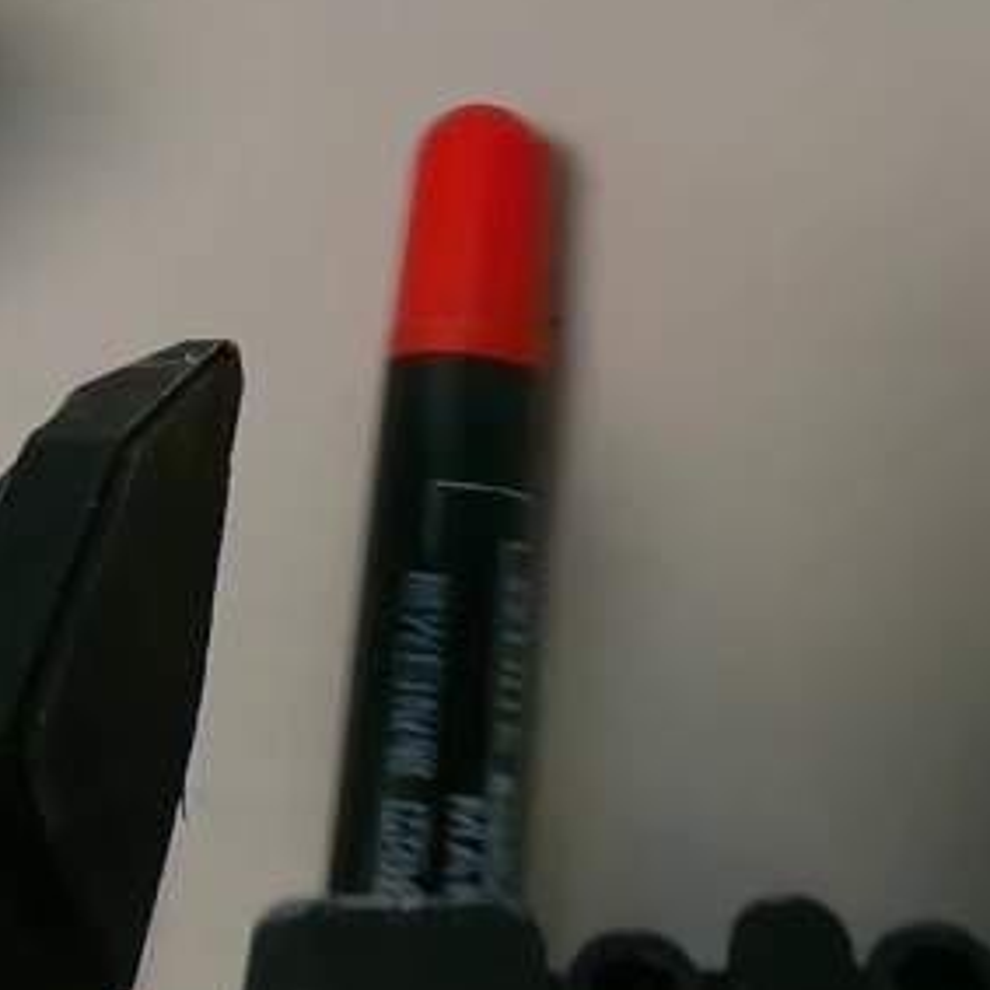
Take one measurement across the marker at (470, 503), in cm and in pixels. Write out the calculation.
True size ≈ 1.7 cm
Edges: (376, 499), (537, 506)
Apparent size = sqrt((537 - 376)^2 + (506 - 499)^2) = 161 px
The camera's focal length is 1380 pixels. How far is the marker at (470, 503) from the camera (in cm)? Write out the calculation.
Depth = focal length * true size / apparent size = 1380 * 1.7 / 161 = 14.6 cm
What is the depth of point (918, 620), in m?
0.145
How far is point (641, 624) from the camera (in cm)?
14.9
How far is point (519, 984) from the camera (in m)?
0.060
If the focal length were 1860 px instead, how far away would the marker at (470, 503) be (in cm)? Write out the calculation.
Depth = focal length * true size / apparent size = 1860 * 1.7 / 161 = 19.6 cm
